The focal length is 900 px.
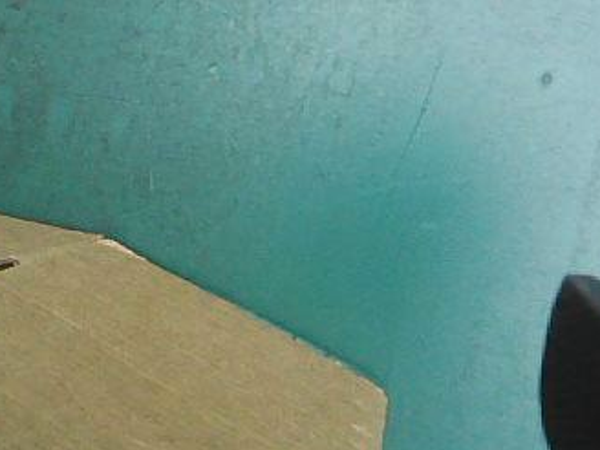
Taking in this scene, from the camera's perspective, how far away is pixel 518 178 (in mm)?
281

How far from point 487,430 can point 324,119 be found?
0.11 metres

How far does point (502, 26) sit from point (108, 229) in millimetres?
141

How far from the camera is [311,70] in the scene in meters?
0.28

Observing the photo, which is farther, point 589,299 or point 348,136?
point 348,136

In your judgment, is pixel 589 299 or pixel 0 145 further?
pixel 0 145

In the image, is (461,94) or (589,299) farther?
(461,94)

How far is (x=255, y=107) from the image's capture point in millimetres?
287

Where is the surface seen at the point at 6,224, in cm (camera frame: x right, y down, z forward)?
(-9.5, 0.0, 28.9)

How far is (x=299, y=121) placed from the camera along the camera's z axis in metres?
0.29

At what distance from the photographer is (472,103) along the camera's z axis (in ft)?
0.92

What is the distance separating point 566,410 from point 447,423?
0.577ft

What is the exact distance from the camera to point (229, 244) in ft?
0.96

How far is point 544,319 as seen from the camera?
286 mm

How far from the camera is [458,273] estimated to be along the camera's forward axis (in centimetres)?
28.7

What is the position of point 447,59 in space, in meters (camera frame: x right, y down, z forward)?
(0.046, -0.051, 0.279)

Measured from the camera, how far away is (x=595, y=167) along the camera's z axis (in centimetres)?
27.8

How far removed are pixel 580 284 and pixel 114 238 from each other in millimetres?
201

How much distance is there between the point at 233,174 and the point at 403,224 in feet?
0.18

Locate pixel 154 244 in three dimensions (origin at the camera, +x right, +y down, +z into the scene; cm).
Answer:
(-4.7, 0.6, 29.6)

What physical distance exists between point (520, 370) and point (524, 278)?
28 mm
